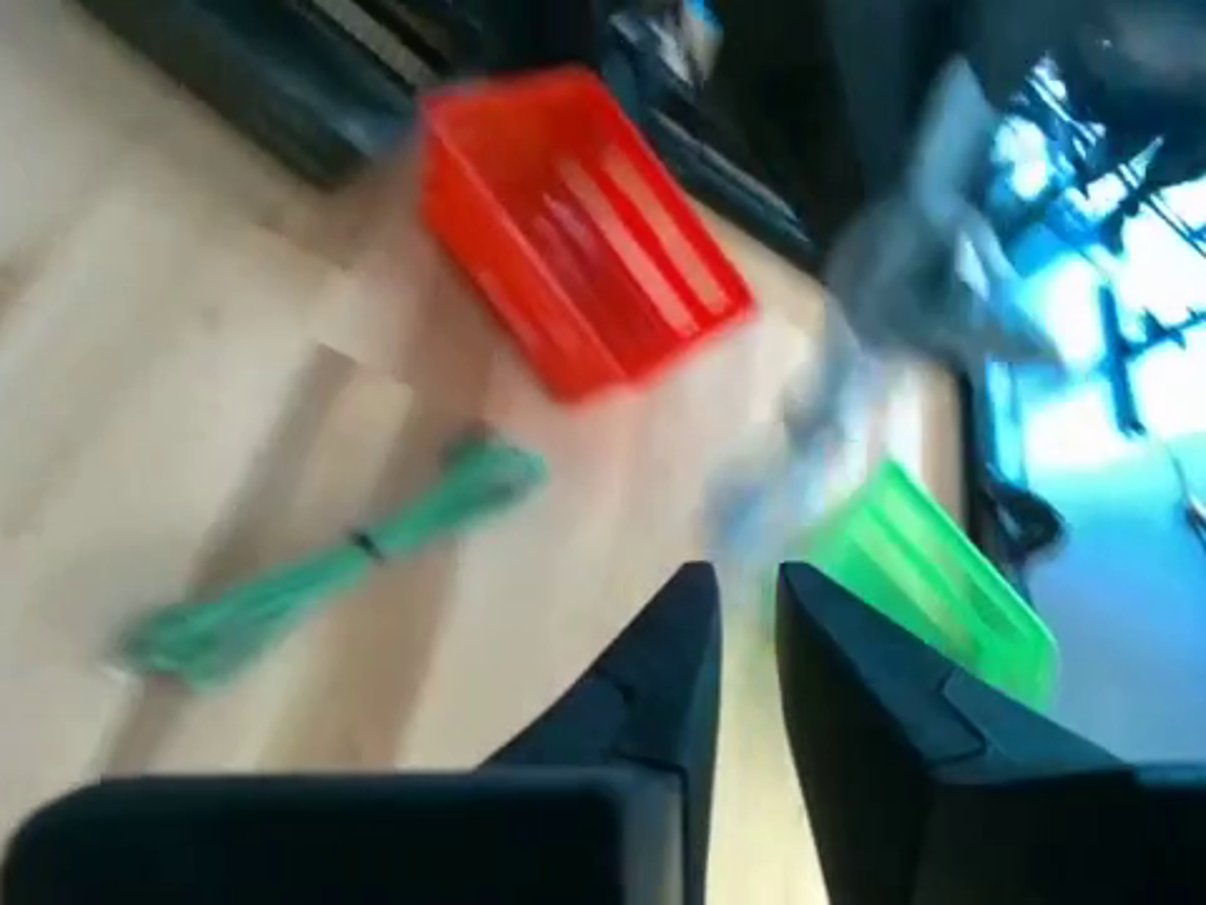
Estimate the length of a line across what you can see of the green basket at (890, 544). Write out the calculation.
Actual size ≈ 15.7 cm
Edges: (844, 503), (1043, 702)
Size in the image = √((1043 - 844)² + (702 - 503)²) = 281 px
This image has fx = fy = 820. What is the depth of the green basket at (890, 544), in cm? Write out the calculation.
Depth = focal length · actual size / size in the image = 820 · 15.7 / 281 = 45.8 cm
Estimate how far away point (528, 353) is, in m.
0.391
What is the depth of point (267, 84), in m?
0.324
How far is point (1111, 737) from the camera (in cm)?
207.5
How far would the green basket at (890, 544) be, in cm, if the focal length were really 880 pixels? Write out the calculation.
Depth = focal length · actual size / size in the image = 880 · 15.7 / 281 = 49.2 cm
